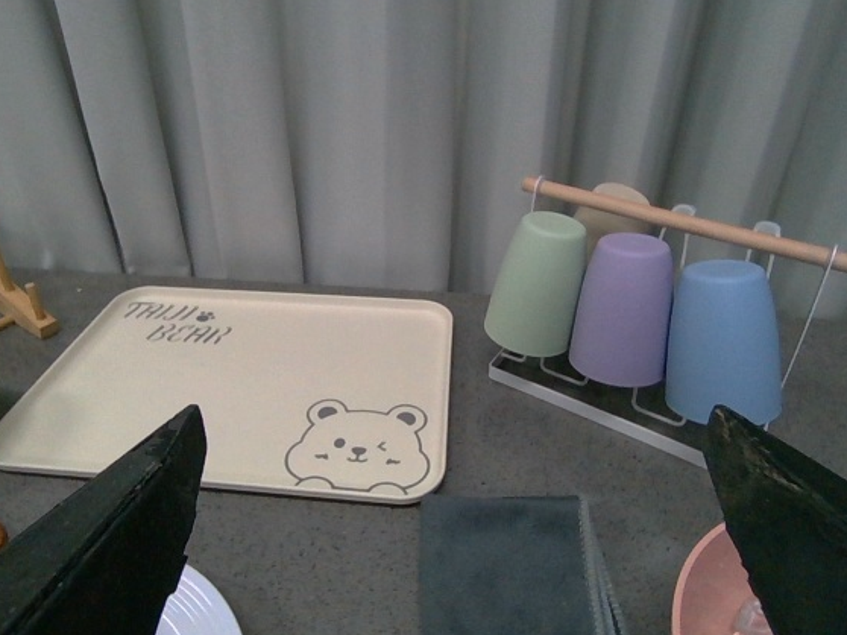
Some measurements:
Which side edge of the image is the plate located at (198, 617) close to, left or right?
Answer:
left
To back away from the plate located at (198, 617), should the gripper move toward the right or left side of the image?
Answer:
right
